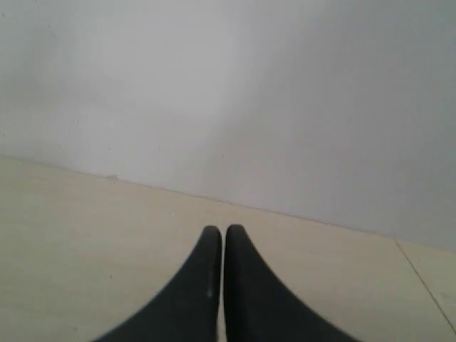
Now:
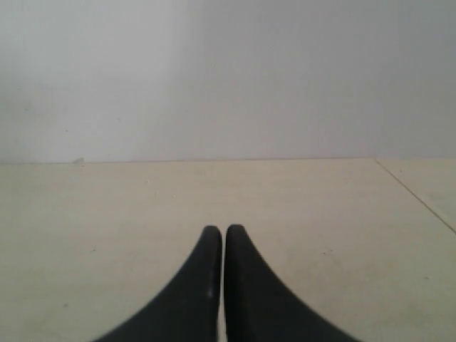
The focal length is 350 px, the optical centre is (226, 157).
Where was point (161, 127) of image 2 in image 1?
[196, 165]
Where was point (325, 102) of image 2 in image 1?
[360, 177]
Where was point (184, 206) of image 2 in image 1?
hidden
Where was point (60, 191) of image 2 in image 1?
[91, 208]
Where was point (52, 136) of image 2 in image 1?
[95, 152]
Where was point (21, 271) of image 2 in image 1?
[44, 288]
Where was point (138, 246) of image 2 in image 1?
[154, 287]
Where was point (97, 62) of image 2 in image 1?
[153, 96]
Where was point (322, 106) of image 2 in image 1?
[355, 180]
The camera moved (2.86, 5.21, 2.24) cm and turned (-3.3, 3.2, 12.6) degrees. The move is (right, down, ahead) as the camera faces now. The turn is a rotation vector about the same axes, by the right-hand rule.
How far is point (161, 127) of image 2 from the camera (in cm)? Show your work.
In image 1: (196, 165)
Lens distortion: small
With the camera's turn undone = (196, 165) rotated by (3.3, -3.2, -12.6) degrees = (177, 154)
Shift in y = 154 - 127 = 27 px
Pixels from centre = 154 - 157 = -3 px
Depth = (focal length · move down - pixels from centre · move ahead) / shift = (350 · 5.21 - (-3) · 2.24) / 27 = (1823.5 - (-6.72)) / 27 = 1830.22 / 27 = 67.8 cm
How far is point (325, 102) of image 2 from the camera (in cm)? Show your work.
In image 1: (360, 177)
Lens distortion: small
With the camera's turn undone = (360, 177) rotated by (3.3, -3.2, -12.6) degrees = (337, 130)
Shift in y = 130 - 102 = 28 px
Pixels from centre = 130 - 157 = -27 px
Depth = (focal length · move down - pixels from centre · move ahead) / shift = (350 · 5.21 - (-27) · 2.24) / 28 = (1823.5 - (-60.48)) / 28 = 1883.98 / 28 = 67.3 cm
